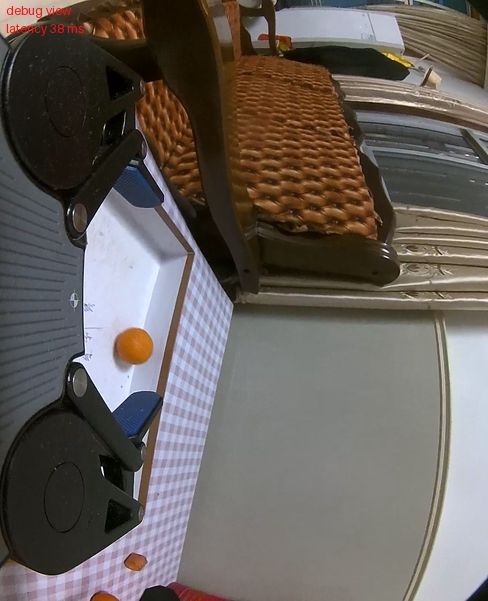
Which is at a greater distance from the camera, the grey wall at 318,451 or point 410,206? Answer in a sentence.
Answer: Point 410,206 lies farther out.
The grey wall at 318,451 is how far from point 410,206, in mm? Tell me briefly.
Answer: Looks like 702 millimetres.
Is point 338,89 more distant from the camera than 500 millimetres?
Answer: Yes.
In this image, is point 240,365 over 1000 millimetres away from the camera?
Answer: No.
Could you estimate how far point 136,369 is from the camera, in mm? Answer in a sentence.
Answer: The camera is 301 millimetres from point 136,369.
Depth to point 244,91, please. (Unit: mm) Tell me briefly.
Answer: Roughly 869 millimetres from the viewpoint.
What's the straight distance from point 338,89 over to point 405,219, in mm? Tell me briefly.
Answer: Best guess: 1042 millimetres.
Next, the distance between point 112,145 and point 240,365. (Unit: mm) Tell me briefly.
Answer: approx 614 millimetres
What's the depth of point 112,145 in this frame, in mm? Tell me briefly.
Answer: Close to 74 millimetres.
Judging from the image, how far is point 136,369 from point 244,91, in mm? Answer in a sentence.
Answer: I get 1066 millimetres.
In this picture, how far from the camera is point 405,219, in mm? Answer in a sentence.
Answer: Its depth is about 647 millimetres.
